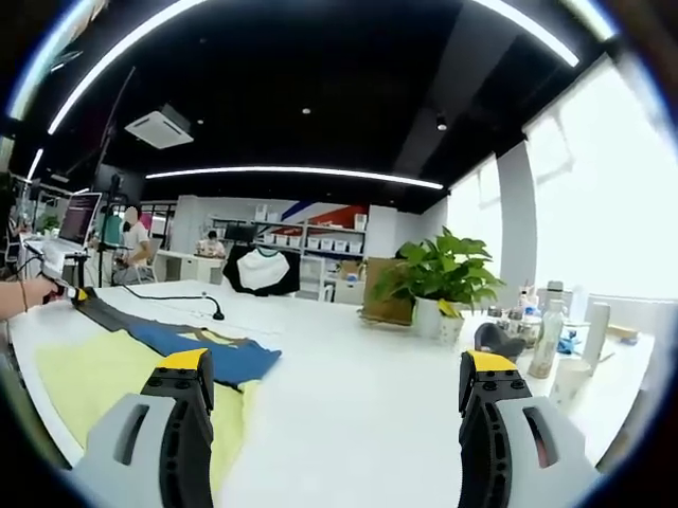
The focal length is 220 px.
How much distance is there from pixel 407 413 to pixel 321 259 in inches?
85.51

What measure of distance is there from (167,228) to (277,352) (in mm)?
7203

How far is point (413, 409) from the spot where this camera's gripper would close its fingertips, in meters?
0.25

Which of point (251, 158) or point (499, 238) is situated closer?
point (499, 238)

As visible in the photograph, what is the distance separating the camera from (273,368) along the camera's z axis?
36.1cm

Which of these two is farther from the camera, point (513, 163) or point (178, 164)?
point (178, 164)

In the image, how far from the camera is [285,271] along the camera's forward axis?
1.26 meters

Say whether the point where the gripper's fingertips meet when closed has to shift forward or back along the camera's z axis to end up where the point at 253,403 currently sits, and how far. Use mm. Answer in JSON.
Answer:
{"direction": "forward", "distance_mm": 111}

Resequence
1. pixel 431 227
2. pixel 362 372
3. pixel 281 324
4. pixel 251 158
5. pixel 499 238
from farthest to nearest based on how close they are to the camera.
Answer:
pixel 431 227 → pixel 251 158 → pixel 499 238 → pixel 281 324 → pixel 362 372

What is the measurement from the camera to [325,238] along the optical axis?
5.33 metres

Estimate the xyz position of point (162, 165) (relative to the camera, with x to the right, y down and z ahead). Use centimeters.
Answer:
(-396.4, -199.1, 364.4)

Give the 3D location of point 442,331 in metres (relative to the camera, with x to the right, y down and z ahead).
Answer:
(0.309, 0.232, 0.576)

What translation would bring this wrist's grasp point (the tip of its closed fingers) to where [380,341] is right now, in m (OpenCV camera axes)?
(0.115, 0.200, 0.473)

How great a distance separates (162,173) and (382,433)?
6.09m

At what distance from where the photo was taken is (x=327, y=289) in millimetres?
2793

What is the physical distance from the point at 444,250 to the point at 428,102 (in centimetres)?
212.3

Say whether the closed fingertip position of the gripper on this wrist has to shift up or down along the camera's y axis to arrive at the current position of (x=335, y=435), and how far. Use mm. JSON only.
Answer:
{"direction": "down", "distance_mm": 164}

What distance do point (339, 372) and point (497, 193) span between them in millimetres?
3098

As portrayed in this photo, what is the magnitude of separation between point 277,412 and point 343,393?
11.9cm

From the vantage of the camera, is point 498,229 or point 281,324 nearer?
point 281,324

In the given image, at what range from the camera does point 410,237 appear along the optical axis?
530.3 centimetres

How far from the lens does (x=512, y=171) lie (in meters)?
1.95

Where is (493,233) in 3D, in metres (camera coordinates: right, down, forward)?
(2.097, -0.264, 2.466)

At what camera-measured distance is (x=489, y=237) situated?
2.54 meters

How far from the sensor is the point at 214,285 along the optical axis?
114.6 cm

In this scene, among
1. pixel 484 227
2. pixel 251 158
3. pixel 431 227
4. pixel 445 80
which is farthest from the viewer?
pixel 431 227

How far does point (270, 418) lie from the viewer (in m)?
0.22
